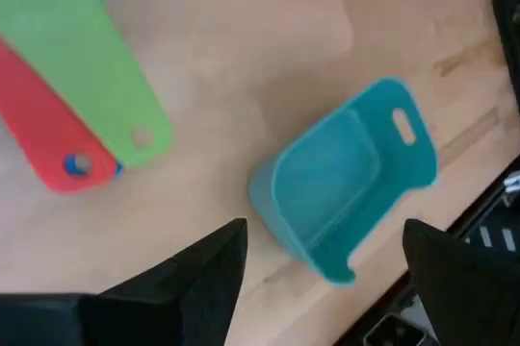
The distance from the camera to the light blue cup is 27.8 centimetres.
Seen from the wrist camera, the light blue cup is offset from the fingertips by 2.0 centimetres right.
